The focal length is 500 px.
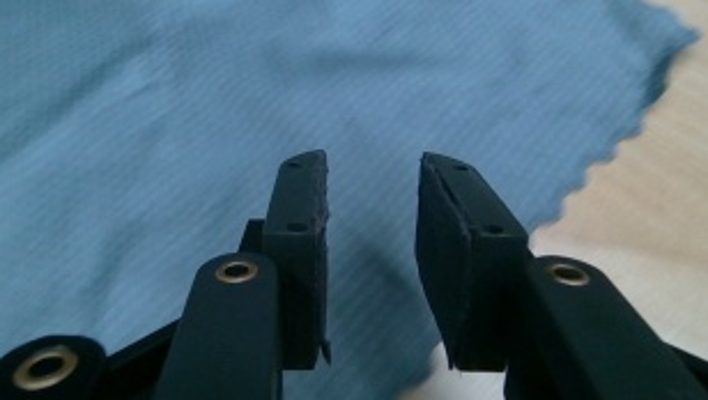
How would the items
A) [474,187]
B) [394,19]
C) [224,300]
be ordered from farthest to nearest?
[394,19] → [474,187] → [224,300]

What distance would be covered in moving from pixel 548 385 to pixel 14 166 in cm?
13.5

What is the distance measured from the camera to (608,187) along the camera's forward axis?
138 millimetres

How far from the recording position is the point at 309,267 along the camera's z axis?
7.5 centimetres

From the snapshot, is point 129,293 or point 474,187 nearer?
point 474,187

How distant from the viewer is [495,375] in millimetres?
112

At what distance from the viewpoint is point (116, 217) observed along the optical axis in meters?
0.123

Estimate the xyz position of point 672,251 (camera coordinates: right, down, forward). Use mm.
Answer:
(80, 13, 129)

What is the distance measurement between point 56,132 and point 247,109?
5.3cm

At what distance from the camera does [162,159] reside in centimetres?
13.2

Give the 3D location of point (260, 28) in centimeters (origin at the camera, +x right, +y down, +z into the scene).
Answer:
(-3.0, -5.5, 15.8)

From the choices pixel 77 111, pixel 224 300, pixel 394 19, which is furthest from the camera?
pixel 394 19

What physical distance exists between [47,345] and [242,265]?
26mm

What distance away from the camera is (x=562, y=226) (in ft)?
0.428

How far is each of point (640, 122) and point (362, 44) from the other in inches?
3.40

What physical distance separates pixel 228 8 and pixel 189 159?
6.1 centimetres

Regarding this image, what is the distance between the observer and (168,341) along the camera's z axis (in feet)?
0.219

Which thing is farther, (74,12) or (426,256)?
(74,12)

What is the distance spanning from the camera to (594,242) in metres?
0.129

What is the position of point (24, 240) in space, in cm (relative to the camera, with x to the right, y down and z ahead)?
(-8.1, 1.0, 11.9)

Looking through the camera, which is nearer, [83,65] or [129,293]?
[129,293]

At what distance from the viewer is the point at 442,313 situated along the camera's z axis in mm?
85
